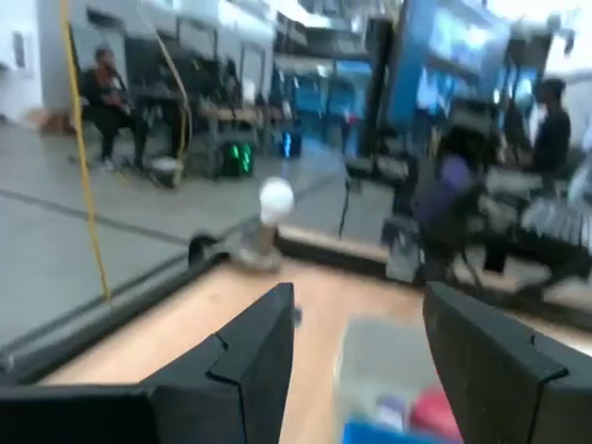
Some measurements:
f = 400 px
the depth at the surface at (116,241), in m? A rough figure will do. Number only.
2.8
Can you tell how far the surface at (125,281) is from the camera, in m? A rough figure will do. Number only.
2.3
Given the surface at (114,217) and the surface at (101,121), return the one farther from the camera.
surface at (101,121)
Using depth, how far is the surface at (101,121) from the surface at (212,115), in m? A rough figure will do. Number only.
1.2
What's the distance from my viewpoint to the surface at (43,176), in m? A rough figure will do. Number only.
4.1
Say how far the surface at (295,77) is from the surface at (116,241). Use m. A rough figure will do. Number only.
3.5
